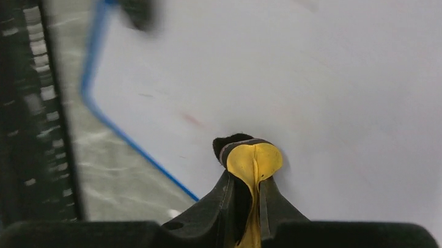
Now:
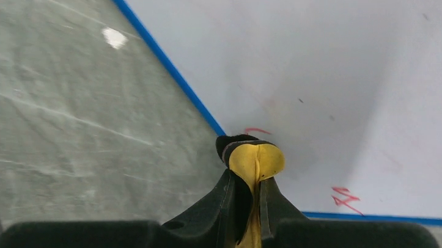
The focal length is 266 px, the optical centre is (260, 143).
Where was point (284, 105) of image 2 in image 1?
hidden
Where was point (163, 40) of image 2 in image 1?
hidden
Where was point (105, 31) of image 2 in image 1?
[170, 211]
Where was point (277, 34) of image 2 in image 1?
hidden
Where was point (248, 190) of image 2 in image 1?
on the gripper
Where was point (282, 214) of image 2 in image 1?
on the gripper
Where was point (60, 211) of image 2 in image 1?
out of view
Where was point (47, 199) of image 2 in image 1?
out of view
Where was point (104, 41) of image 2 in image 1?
[169, 216]
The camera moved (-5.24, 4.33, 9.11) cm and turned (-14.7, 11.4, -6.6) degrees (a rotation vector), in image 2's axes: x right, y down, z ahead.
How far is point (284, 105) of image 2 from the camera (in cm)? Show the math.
Same point in image 1: hidden, so can't triangulate
Depth ≈ 16.2 cm
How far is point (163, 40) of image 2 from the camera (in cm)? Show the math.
Same point in image 1: hidden, so can't triangulate
Depth ≈ 13.3 cm
